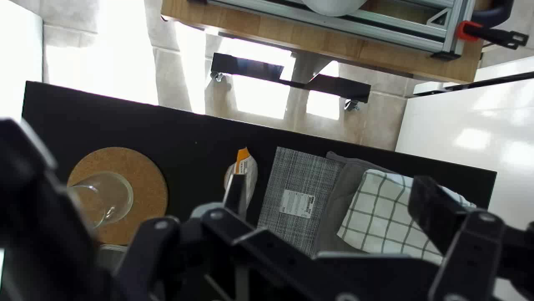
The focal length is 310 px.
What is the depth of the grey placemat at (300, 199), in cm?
58.9
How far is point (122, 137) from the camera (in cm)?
56.1
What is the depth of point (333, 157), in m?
0.570
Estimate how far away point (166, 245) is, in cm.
9.7
